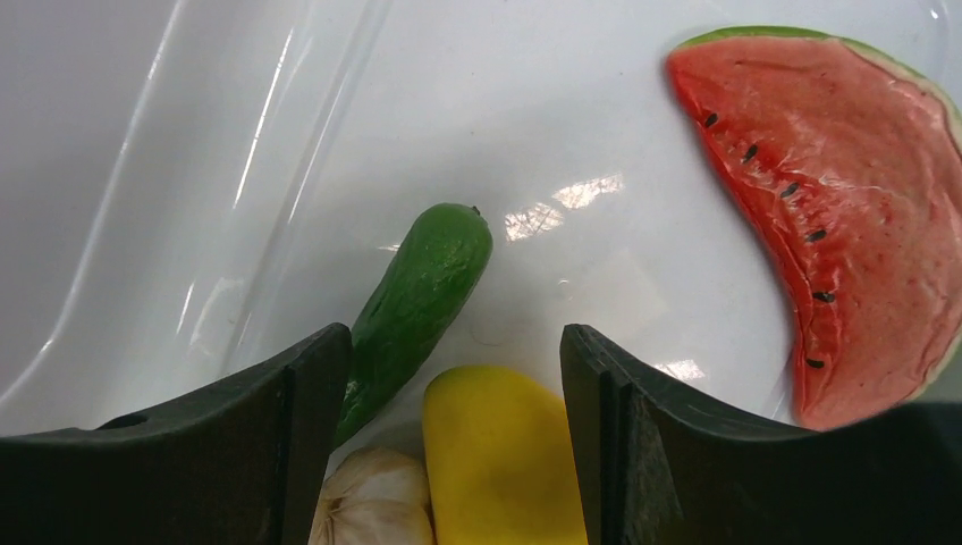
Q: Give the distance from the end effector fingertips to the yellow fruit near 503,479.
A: The yellow fruit near 503,479 is 4.4 centimeters away.
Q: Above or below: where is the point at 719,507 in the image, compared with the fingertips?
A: In the image, the point at 719,507 is below the fingertips.
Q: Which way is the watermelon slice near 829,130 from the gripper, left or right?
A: Pretty sure it's right.
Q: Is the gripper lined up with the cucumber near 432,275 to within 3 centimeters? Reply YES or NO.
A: YES
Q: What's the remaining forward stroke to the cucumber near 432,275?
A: 1.4 centimeters along the approach axis.
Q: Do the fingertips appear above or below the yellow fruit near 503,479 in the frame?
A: In the frame, the fingertips are above the yellow fruit near 503,479.
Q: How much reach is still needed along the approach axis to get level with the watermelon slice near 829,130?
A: Close to 5.0 centimeters.
